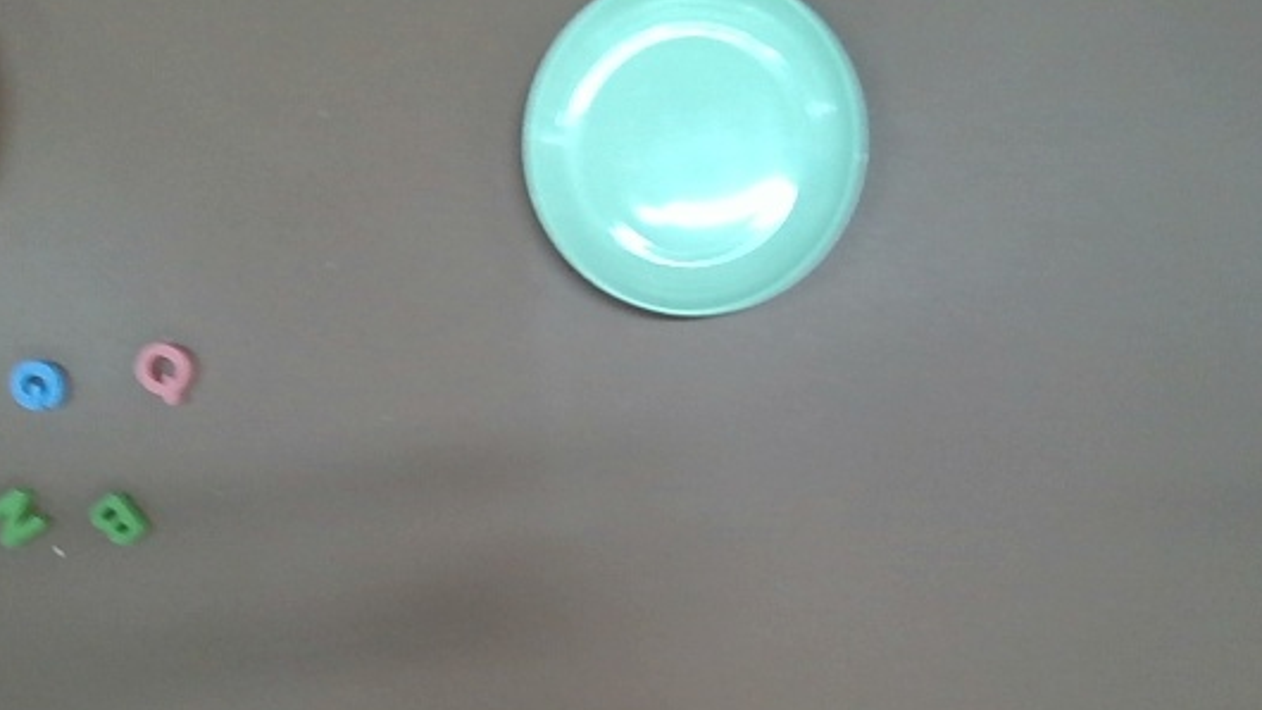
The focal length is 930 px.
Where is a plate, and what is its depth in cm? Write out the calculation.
Position in the image: (696, 122)
Opposite edges: (522, 151), (864, 131)
Apparent size = sqrt((864 - 522)^2 + (151 - 131)^2) = 343 px
Physical size ≈ 20.0 cm
Depth = focal length * physical size / apparent size = 930 * 20.0 / 343 = 54.2 cm
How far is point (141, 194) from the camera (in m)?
0.574
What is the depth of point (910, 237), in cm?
56.7
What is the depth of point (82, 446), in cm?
59.9
